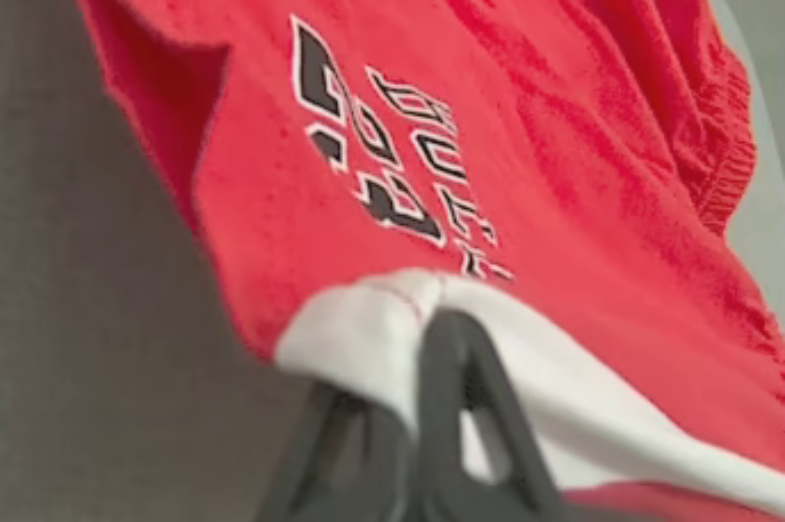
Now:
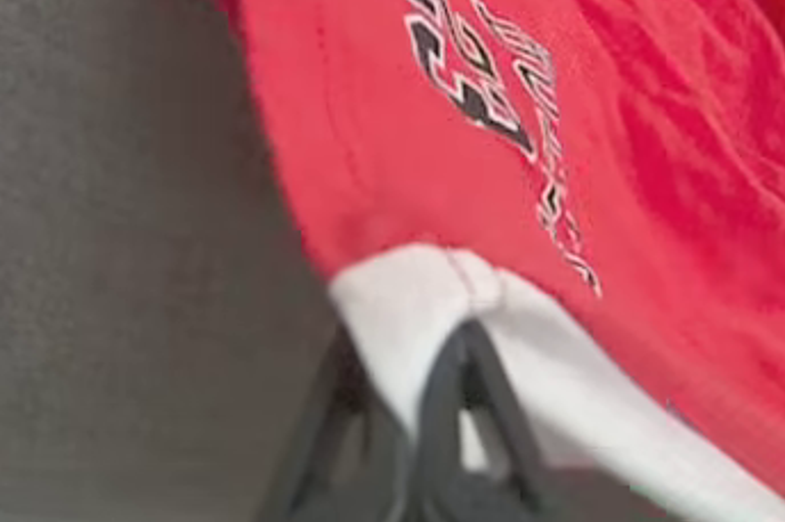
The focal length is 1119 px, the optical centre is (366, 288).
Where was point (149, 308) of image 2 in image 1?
out of view
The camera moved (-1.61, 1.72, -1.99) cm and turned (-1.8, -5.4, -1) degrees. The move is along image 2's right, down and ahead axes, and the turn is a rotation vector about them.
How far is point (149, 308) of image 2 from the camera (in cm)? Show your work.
Match in image 1: out of view, so can't triangulate
Depth by eye: about 17.8 cm
